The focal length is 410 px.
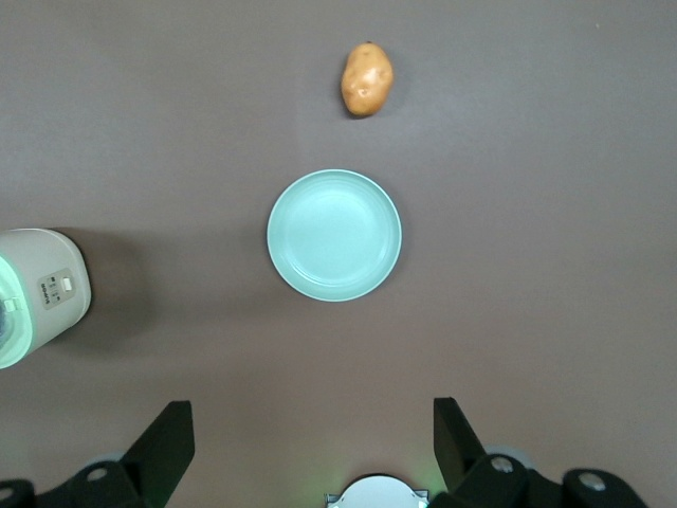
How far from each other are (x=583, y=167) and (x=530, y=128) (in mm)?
103

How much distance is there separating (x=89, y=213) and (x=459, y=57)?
1.939 feet

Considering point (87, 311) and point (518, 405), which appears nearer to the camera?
point (87, 311)

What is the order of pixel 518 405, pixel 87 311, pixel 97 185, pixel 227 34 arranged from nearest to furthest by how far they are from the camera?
pixel 227 34
pixel 97 185
pixel 87 311
pixel 518 405

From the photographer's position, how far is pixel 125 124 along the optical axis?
0.585 meters

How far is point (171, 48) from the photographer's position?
565 millimetres

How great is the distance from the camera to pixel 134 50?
564 millimetres

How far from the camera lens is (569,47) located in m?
0.571

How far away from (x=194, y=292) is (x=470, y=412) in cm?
50.0

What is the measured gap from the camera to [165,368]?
668 millimetres

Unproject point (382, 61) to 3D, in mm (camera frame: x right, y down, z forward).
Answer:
(51, -250, 526)

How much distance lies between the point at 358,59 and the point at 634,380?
0.684 metres

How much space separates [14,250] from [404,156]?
52.6cm

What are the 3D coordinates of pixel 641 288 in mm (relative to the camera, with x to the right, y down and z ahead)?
(480, 54, 650)

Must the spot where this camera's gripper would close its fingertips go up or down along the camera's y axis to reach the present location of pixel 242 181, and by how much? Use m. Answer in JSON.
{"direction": "up", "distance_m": 0.162}

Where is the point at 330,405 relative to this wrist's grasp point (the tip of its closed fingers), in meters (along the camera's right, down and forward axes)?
(-0.012, 0.202, 0.532)

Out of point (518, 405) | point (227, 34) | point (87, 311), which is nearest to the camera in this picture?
point (227, 34)

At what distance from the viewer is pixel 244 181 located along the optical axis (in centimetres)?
60.5

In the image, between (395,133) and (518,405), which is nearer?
(395,133)

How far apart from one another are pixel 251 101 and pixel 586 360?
2.216ft

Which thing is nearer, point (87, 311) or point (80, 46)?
point (80, 46)

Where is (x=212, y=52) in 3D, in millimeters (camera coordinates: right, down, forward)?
(-184, -284, 566)

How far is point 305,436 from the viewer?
27.49 inches

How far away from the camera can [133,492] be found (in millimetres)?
84

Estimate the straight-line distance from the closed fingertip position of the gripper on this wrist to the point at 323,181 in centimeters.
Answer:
46.7

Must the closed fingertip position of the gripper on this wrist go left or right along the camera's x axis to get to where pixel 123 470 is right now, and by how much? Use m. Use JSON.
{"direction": "left", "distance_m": 0.045}

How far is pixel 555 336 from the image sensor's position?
0.666 meters
